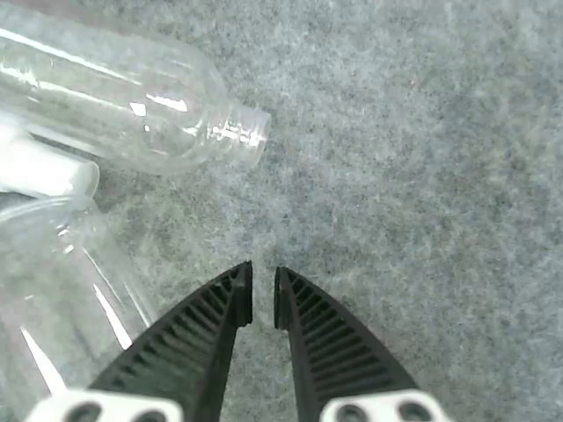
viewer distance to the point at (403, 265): 15 cm
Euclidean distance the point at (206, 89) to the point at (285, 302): 9 cm
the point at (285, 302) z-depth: 12 cm
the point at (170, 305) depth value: 14 cm
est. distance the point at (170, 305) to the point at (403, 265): 9 cm
